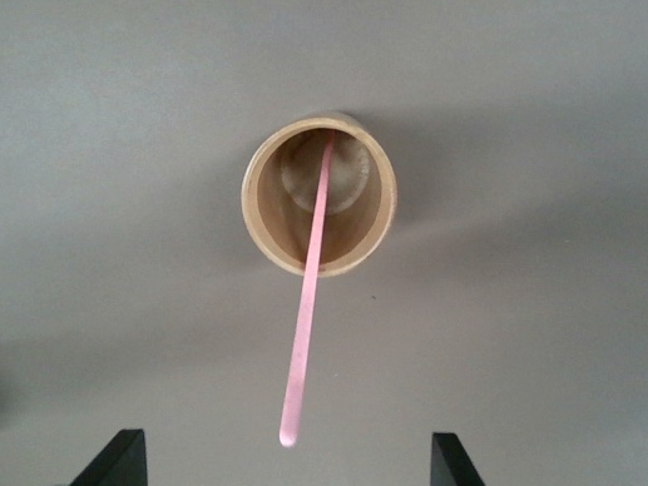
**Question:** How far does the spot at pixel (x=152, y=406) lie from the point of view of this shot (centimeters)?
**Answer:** I'd say 45 cm.

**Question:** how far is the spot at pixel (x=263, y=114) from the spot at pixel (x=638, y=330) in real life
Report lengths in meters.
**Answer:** That's roughly 0.36 m.

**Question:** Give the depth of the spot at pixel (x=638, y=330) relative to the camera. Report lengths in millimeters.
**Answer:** It's 404 mm away.

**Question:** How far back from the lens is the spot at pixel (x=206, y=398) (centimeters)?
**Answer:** The depth is 44 cm.

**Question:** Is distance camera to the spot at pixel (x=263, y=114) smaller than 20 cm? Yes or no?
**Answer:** no

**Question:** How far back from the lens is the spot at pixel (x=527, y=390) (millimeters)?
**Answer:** 426 mm from the camera.

